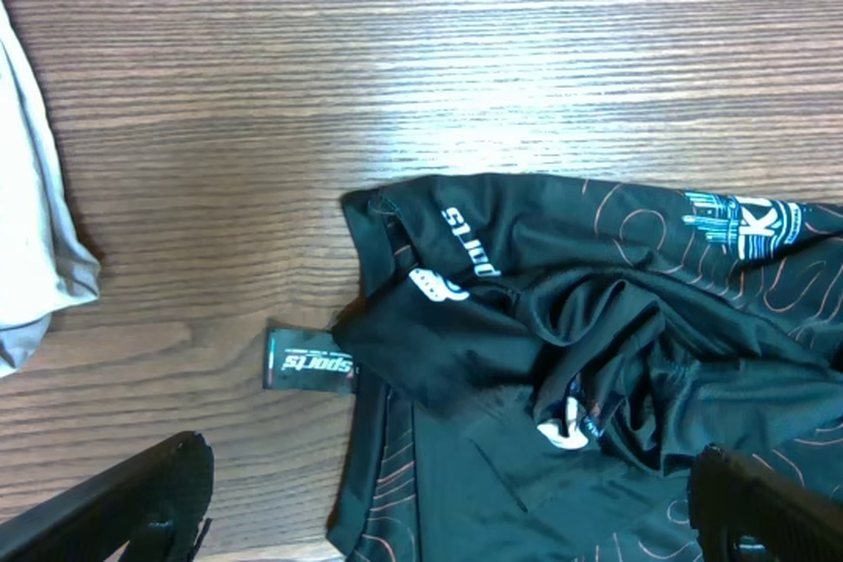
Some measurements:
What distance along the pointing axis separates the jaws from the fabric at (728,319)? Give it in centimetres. 15.3 centimetres
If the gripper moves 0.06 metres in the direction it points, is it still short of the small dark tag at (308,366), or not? yes
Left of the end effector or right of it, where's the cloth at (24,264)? left
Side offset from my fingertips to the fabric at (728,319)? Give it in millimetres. 141 millimetres right
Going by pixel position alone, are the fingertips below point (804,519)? no
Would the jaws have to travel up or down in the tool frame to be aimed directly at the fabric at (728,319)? down
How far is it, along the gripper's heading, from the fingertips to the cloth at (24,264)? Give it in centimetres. 10.1 centimetres
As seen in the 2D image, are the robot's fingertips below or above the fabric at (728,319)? below
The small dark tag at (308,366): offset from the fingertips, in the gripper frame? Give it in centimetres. 7.0 centimetres left, 7.2 centimetres down, 13.1 centimetres forward
